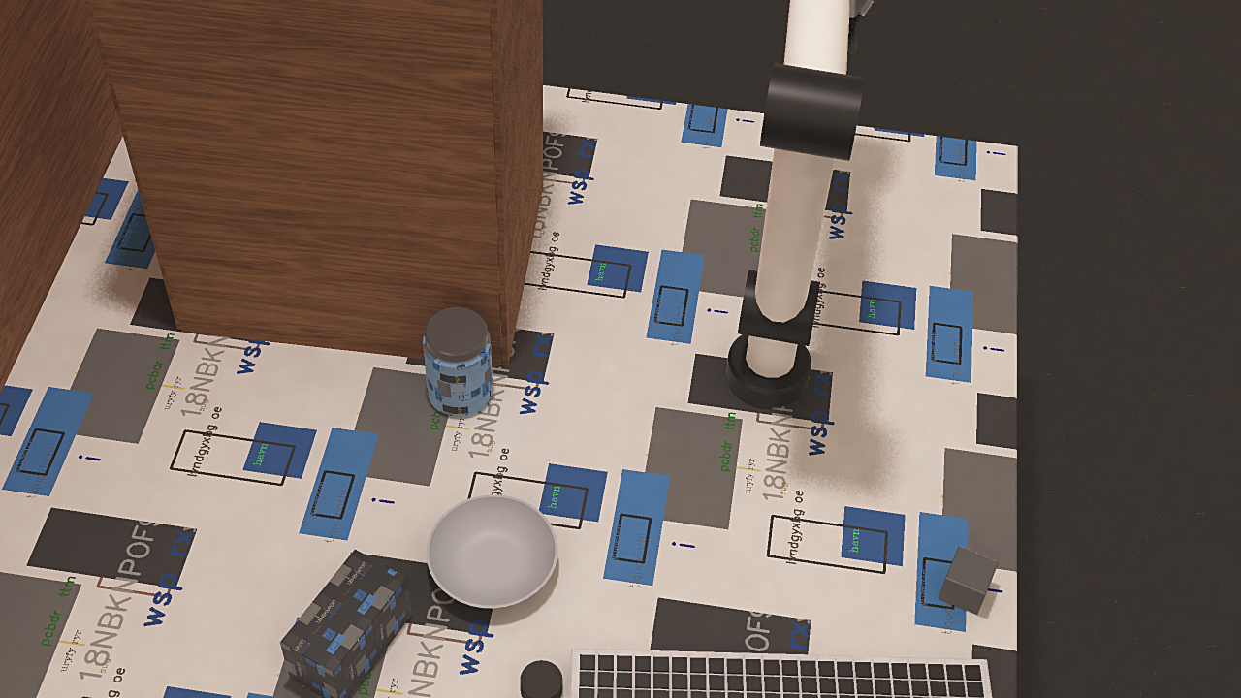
the block at (968, 580) range from camera: 5.7 feet
the box at (347, 627) camera range: 5.4 feet
the cap at (541, 681) depth value: 5.5 feet
distant one of the spot at pixel (785, 129), the jar at (458, 362): the jar at (458, 362)
closer to camera (the spot at pixel (270, 230) vs the spot at pixel (750, 128)): the spot at pixel (270, 230)
estimated depth of the spot at pixel (962, 439): 6.3 feet
lens-to-spot at pixel (347, 598) distance: 5.5 feet
estimated 3D distance, the spot at pixel (133, 161) to the spot at pixel (785, 129): 2.4 feet
